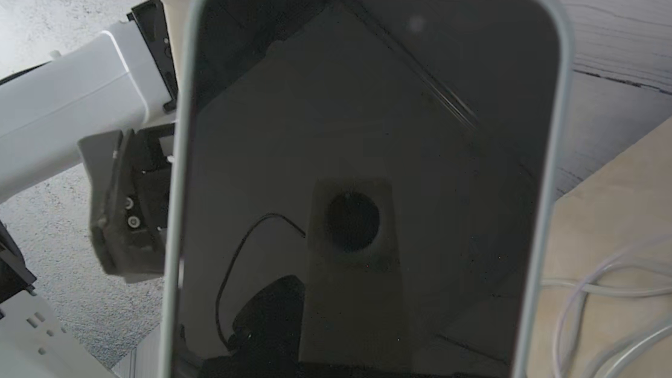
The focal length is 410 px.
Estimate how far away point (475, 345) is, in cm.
7.4
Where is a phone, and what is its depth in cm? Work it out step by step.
Location: (374, 84)
Opposite edges: (165, 268), (535, 298)
Size in pixels = √((535 - 165)² + (298 - 268)²) = 371 px
Real size ≈ 6.7 cm
Depth = focal length × real size / size in pixels = 410 × 6.7 / 371 = 7.4 cm
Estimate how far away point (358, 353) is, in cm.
7.5
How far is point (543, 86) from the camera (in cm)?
6.8
